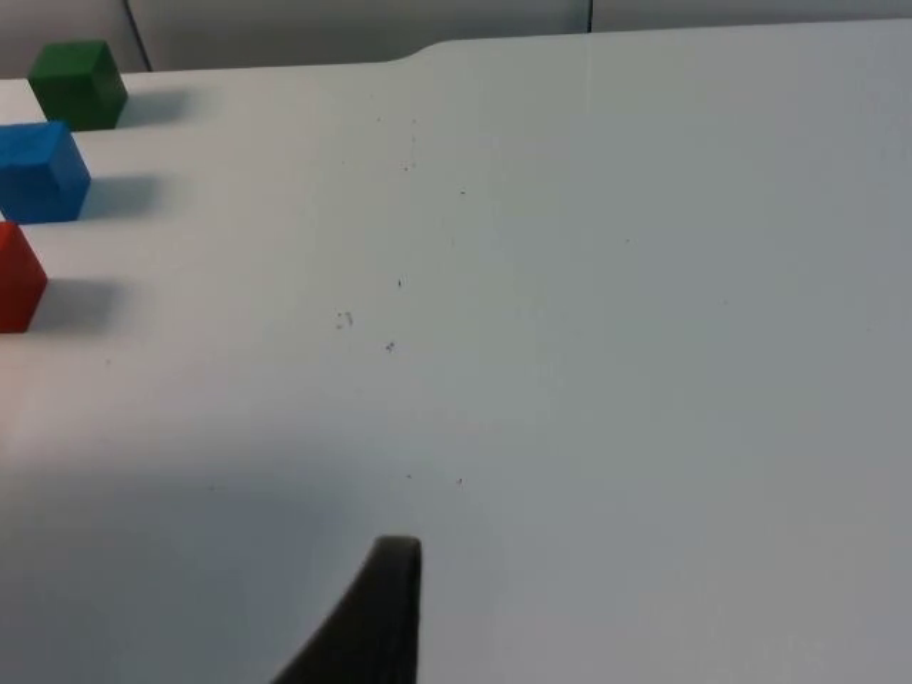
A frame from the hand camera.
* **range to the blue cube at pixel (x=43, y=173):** 0.588 m
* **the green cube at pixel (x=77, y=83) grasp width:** 0.069 m
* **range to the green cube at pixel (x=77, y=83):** 0.662 m
